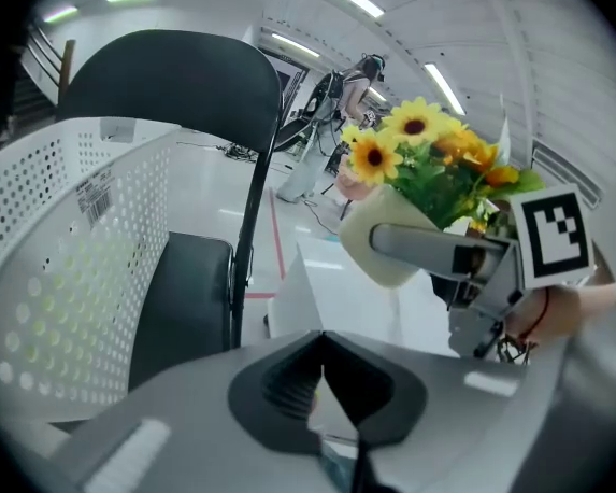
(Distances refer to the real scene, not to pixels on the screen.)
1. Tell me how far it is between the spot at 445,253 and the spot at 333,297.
259 millimeters.
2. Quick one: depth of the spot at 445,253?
93 millimeters.
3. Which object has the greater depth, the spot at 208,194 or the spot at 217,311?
The spot at 208,194.
